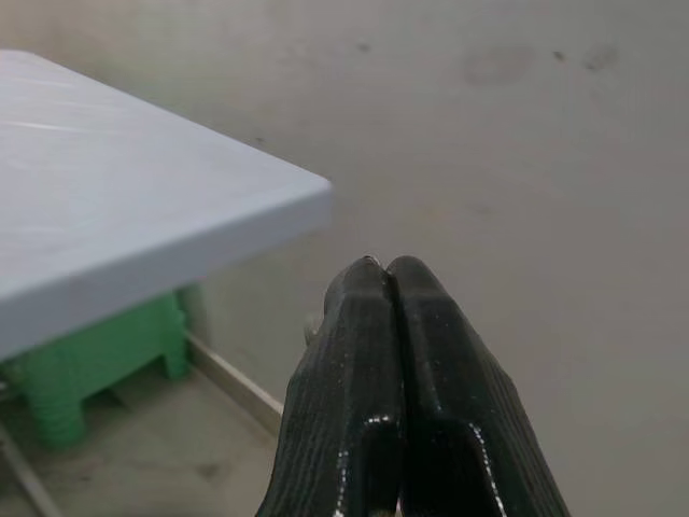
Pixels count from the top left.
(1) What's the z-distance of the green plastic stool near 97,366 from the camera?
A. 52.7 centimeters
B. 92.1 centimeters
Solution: B
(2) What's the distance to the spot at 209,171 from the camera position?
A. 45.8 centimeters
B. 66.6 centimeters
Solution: A
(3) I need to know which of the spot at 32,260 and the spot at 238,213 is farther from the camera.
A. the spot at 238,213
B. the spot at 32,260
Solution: A
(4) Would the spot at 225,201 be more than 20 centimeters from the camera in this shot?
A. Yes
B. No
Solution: A
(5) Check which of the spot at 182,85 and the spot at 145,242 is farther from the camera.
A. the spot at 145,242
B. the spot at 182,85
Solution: B
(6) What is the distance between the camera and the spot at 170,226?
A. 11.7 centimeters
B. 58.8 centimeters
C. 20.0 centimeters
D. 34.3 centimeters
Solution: D
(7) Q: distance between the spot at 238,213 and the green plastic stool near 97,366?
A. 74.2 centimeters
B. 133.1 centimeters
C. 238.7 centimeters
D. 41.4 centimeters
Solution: A
